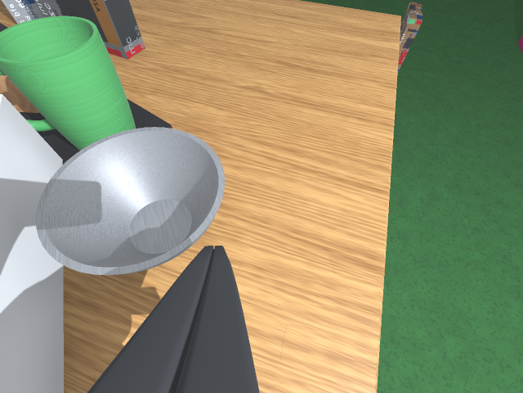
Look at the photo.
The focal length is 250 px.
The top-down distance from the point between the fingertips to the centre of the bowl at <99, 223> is 7.9 centimetres.
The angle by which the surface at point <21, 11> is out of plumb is 0 degrees.
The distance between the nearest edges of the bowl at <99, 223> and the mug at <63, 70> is 4.4 centimetres.
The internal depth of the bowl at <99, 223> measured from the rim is 5.1 centimetres.
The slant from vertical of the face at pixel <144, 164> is 29 degrees.
